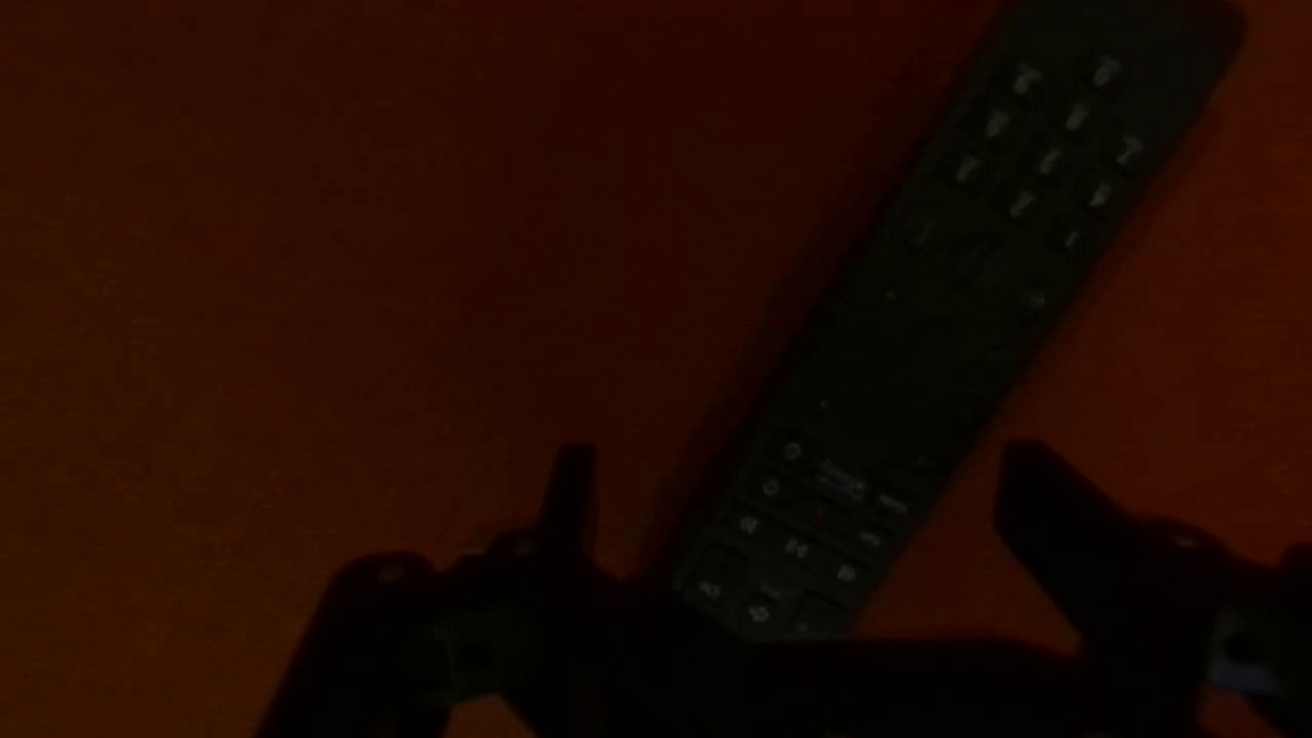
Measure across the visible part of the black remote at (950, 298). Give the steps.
Real size ≈ 4.6 cm
Endpoints: (862, 240), (1033, 353)
Size in the image = √((1033 − 862)² + (353 − 240)²) = 205 px
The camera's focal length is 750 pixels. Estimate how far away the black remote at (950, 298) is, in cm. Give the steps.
Depth = focal length × real size ÷ size in the image = 750 × 4.6 ÷ 205 = 16.8 cm
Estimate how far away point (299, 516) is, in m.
0.185
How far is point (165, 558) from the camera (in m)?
0.187
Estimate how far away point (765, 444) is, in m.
0.168
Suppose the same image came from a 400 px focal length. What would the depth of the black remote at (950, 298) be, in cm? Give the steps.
Depth = focal length × real size ÷ size in the image = 400 × 4.6 ÷ 205 = 9.0 cm
